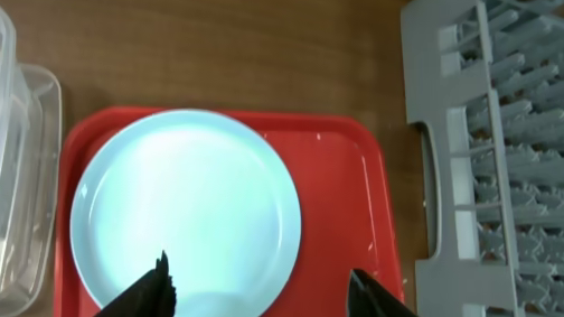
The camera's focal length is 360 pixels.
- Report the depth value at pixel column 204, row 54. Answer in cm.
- 35.0 centimeters.
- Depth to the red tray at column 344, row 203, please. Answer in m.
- 0.369 meters.
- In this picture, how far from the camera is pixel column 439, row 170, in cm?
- 38.0 centimeters.
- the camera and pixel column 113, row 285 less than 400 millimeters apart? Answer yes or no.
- Yes.
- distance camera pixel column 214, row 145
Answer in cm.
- 32.1 centimeters.
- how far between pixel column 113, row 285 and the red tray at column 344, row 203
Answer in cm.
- 22.2 centimeters.
